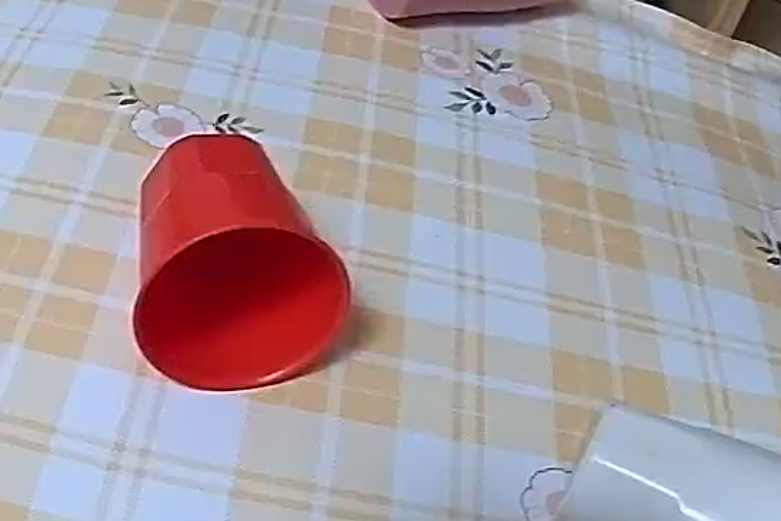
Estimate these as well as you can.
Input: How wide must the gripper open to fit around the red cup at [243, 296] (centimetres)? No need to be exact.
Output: around 6 centimeters
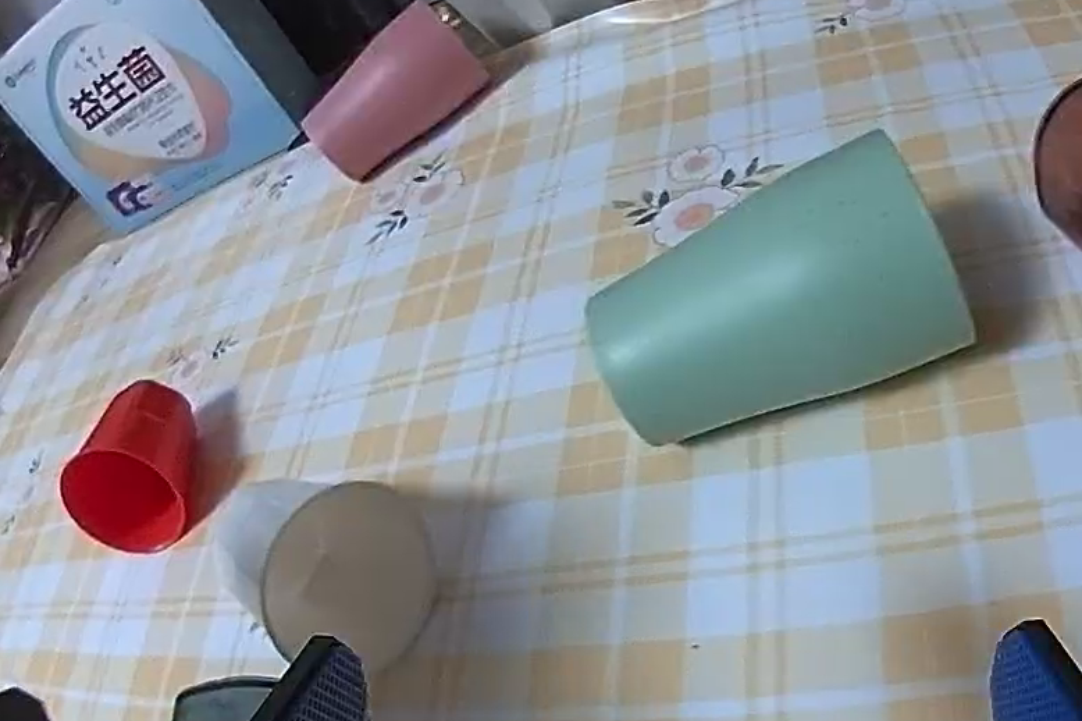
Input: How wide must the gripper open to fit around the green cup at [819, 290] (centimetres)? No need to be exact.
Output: around 6 centimeters
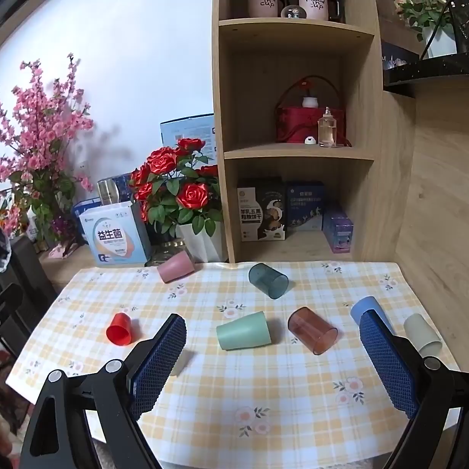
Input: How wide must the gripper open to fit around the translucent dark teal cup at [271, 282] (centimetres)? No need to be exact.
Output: around 7 centimeters
